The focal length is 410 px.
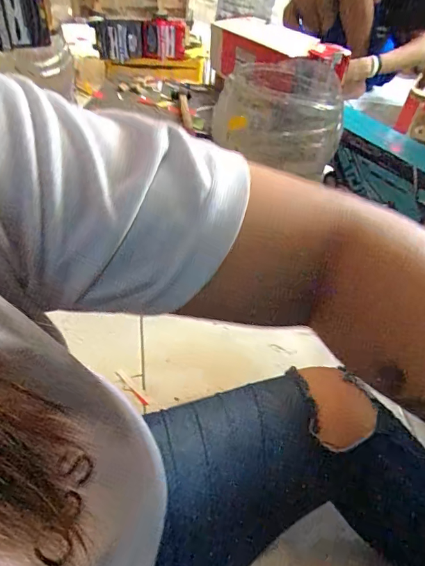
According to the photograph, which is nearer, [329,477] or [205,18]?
[329,477]

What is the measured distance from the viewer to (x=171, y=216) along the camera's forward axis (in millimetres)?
176

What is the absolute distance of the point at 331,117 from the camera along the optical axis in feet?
2.38

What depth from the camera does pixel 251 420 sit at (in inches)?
17.49

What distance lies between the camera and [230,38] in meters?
0.95

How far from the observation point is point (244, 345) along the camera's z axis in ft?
2.42

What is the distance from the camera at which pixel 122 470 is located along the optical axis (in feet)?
0.68

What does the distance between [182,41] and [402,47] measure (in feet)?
2.28

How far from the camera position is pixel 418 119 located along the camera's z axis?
130.2 cm

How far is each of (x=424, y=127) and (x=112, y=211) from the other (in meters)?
1.38

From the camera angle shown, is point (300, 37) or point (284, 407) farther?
point (300, 37)

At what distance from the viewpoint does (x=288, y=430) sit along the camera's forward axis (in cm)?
43.4

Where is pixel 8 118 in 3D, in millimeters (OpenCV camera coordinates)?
(-76, -61, 152)

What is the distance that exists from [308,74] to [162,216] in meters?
0.76

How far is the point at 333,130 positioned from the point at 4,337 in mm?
711

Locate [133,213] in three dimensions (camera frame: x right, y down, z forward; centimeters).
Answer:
(-3.3, -2.9, 17.1)

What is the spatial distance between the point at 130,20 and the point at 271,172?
4.447 feet

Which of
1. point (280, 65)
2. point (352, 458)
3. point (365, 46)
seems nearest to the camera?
point (352, 458)

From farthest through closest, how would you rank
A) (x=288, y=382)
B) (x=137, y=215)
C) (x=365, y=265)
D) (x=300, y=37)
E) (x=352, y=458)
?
(x=300, y=37)
(x=288, y=382)
(x=352, y=458)
(x=365, y=265)
(x=137, y=215)

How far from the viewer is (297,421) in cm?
43.9

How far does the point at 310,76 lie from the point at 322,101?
0.14 metres

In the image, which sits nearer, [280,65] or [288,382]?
[288,382]

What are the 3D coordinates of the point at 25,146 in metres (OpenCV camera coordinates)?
(-0.070, -0.051, 0.153)
